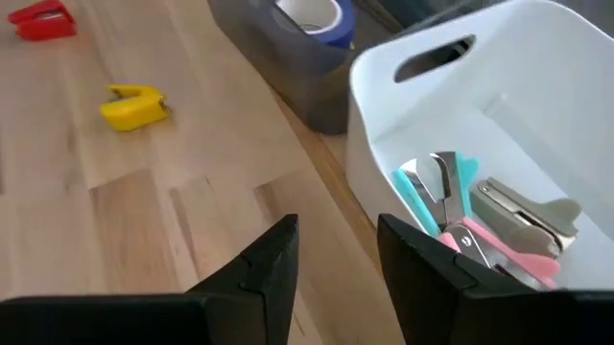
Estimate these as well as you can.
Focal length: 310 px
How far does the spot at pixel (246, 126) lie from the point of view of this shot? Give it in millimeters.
about 221 millimeters
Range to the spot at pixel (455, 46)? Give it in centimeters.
about 18 centimeters
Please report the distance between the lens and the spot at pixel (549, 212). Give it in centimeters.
about 17 centimeters
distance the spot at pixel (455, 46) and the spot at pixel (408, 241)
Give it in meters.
about 0.15 meters
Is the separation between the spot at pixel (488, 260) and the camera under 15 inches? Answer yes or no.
yes
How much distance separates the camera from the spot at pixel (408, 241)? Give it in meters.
about 0.08 meters
